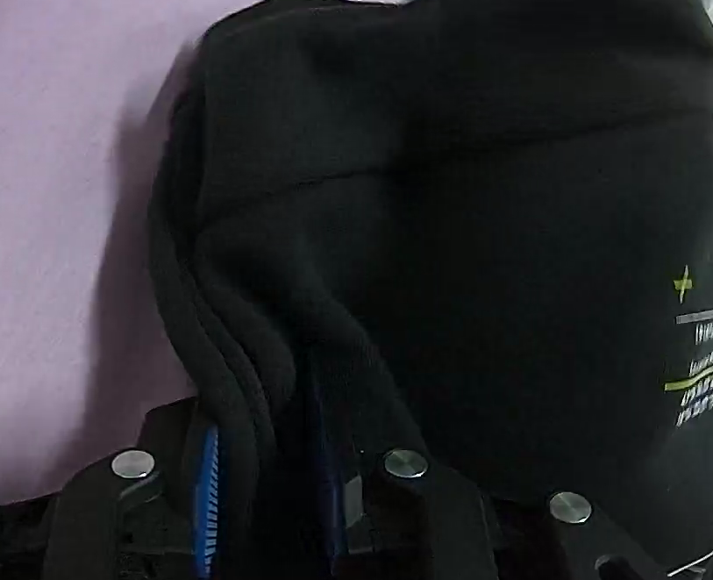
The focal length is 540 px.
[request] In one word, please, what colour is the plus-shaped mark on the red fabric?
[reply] Yellow; the fabric is actually black.
[request] What distance is point column 709, row 232 from the camera at?
[reply] Depth: 11.7cm.
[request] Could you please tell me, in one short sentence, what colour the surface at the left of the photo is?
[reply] It is a pale pinkish purple.
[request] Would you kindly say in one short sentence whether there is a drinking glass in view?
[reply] No, there is no drinking glass in view.
[request] Which one is more in the foreground, the black garment near column 487, row 200 or point column 438, row 480?
[reply] Closer: point column 438, row 480
[request] Camera distance of point column 676, row 317?
[reply] I'd estimate 11.3cm.
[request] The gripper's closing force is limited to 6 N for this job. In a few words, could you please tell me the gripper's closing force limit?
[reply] 6 N
